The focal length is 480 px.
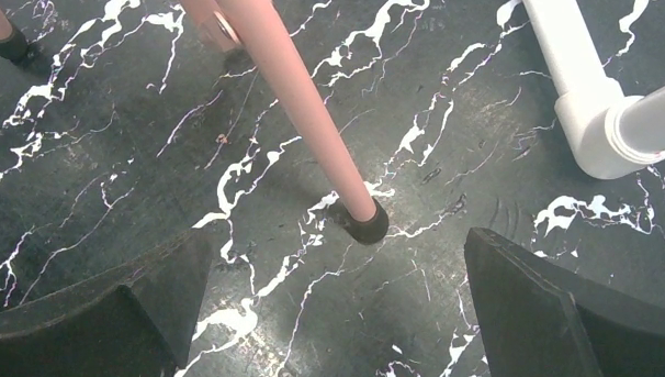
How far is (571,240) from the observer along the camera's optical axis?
0.257 metres

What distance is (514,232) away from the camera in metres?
0.260

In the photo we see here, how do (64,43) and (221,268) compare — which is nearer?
(221,268)

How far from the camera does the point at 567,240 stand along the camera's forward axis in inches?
10.12

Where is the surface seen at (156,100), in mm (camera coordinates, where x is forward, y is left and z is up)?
(285, 105, 53)

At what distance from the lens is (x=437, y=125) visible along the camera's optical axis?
0.894 ft

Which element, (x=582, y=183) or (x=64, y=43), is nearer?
(x=582, y=183)

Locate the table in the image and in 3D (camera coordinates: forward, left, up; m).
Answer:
(42, 128), at (0.285, 0.173, 0.036)

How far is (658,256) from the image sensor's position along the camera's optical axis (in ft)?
0.830

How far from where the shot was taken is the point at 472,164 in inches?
10.53

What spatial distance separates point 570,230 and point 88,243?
26.9 cm

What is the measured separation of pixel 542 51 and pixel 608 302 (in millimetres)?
218

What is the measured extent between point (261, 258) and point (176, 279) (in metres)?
0.146

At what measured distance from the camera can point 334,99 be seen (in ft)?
0.914

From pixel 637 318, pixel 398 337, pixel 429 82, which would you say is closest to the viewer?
pixel 637 318

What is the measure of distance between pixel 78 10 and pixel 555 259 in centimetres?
32.2

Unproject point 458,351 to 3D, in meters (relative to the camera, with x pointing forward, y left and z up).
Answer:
(0.251, -0.066, -0.085)

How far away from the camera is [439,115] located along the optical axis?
273 millimetres
